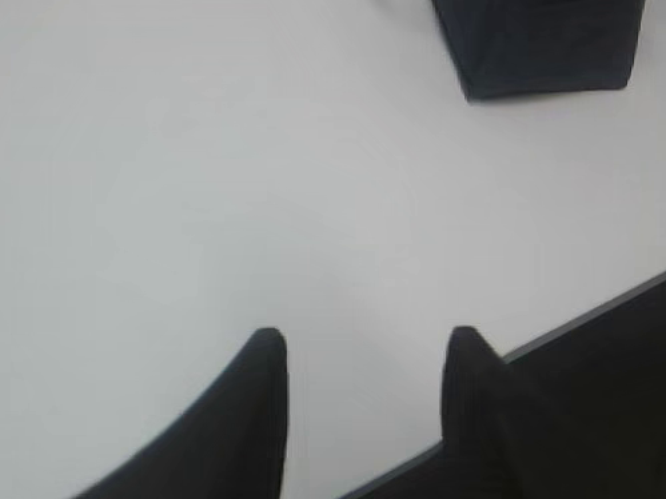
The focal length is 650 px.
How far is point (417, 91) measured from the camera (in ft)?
1.53

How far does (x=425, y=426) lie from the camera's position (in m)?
0.34

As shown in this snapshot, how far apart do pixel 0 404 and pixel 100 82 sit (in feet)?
0.79

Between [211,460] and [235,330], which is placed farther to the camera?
[235,330]

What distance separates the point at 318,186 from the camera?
42.6 cm

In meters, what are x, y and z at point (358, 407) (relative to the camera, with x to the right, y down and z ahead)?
(0.013, 0.082, 0.347)

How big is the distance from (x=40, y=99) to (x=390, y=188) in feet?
0.87

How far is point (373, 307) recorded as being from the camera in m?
0.38

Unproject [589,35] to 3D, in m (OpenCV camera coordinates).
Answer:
(0.170, -0.142, 0.424)

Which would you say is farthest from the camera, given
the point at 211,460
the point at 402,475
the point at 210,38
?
the point at 210,38

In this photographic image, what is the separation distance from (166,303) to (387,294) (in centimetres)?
12.8

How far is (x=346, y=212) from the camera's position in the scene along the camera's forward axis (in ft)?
1.36

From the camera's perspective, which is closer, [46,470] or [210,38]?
[46,470]

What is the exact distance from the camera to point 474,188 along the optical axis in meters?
0.42

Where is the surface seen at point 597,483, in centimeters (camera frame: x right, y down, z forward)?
(2.9, 2.5, 7.2)

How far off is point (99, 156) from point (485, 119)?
0.872 ft

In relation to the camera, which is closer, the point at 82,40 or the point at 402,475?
the point at 402,475

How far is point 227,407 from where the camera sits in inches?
3.56

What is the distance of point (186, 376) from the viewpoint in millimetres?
361

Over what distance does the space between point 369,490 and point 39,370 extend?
18.7 cm

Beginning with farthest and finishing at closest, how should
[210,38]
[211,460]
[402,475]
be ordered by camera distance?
[210,38] → [402,475] → [211,460]

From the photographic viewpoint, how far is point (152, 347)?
1.219 ft

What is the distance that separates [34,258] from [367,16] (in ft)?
1.00
